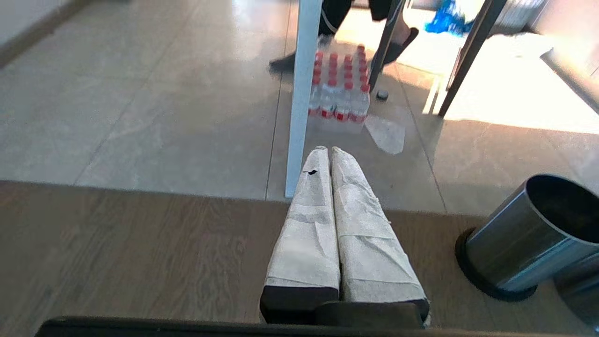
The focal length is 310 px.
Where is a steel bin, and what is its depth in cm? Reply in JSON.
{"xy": [529, 233], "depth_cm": 68.4}
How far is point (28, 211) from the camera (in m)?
0.88
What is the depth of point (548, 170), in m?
1.21
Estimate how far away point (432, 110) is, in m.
1.41
